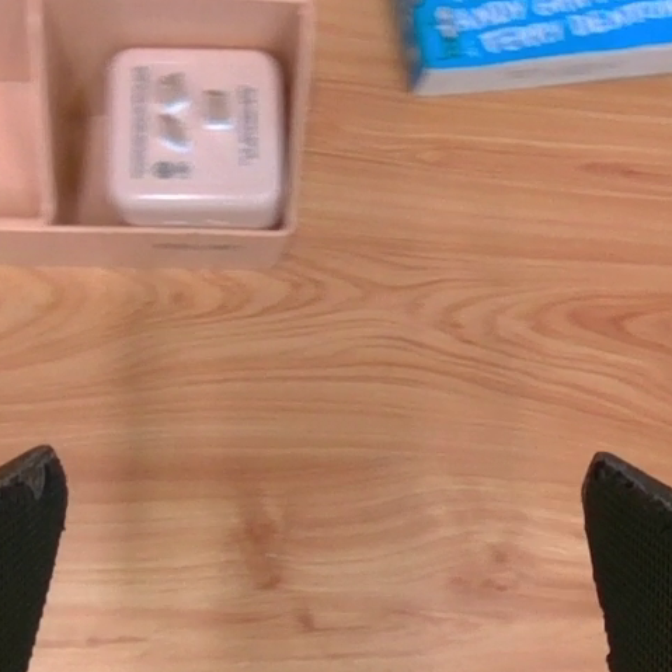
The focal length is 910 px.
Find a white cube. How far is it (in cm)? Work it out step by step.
Position in the image: (197, 136)
Edge pixels: (192, 227), (196, 47)
Span in the image = √((196 − 192)² + (227 − 47)²) = 180 px
Actual span ≈ 5.9 cm
Distance from the camera = focal length × actual span ÷ span in the image = 910 × 5.9 ÷ 180 = 29.8 cm
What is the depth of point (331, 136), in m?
0.37
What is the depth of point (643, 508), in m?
0.12
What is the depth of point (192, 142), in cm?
29.6
